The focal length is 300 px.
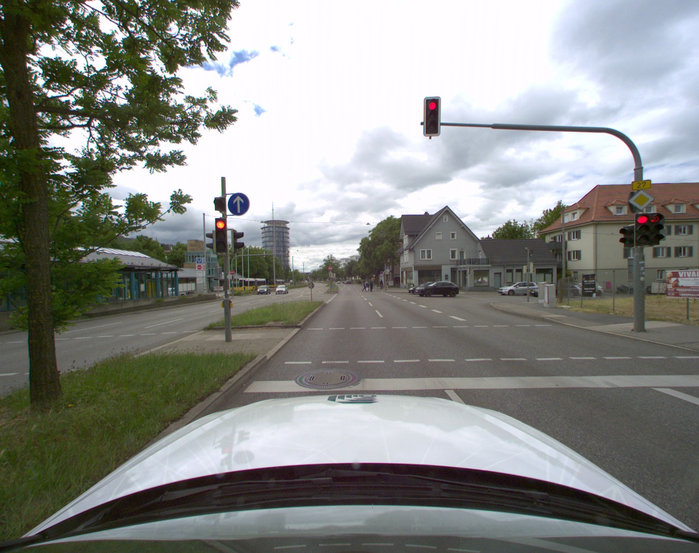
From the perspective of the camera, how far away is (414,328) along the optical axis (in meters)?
9.64

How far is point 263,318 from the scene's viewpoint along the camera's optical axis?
10.4 metres

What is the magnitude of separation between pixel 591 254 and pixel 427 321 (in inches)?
1640

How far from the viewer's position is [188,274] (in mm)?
55782

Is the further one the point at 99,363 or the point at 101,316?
the point at 101,316

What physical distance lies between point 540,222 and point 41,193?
2726 inches

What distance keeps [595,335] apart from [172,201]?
1029 centimetres

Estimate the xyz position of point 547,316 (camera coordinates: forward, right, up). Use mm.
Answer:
(11495, 7601, -1513)

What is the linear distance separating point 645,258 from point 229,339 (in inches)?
2088

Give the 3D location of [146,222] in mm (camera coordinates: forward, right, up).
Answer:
(3539, -2404, 627)

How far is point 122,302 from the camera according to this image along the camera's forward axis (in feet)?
67.0

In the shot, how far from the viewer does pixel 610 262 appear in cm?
3962

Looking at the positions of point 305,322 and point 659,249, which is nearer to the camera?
point 305,322

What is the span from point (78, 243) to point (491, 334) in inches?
355

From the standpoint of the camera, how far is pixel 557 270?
3969cm

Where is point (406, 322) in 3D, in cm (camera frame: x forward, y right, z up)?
(1123, 215, -171)

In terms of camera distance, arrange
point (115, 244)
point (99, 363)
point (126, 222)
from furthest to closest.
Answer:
1. point (99, 363)
2. point (126, 222)
3. point (115, 244)

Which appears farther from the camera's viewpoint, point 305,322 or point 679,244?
point 679,244

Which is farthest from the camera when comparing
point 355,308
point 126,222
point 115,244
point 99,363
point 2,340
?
point 355,308

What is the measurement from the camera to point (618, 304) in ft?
45.4

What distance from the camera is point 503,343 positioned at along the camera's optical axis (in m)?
7.26

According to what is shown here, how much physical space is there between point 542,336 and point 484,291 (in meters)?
33.9

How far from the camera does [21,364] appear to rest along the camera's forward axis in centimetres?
628
